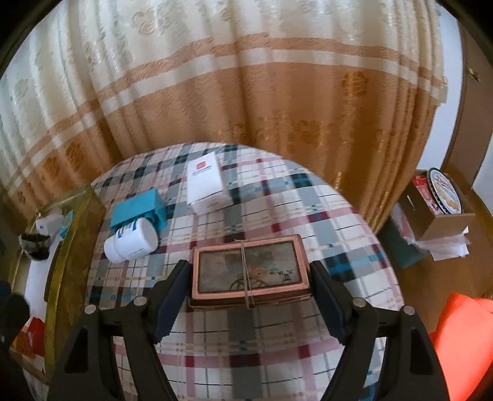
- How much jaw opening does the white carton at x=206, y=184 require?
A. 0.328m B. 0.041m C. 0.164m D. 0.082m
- B.
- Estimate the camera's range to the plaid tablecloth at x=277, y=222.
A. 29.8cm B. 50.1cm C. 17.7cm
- C.
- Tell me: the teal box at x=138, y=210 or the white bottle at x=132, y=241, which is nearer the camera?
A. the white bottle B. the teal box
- A.
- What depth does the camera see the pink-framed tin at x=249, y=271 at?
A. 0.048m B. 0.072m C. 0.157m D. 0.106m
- D.
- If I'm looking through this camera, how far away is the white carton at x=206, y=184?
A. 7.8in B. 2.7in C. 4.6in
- A.
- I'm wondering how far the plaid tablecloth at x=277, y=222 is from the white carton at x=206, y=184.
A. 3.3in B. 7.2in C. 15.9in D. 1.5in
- A.
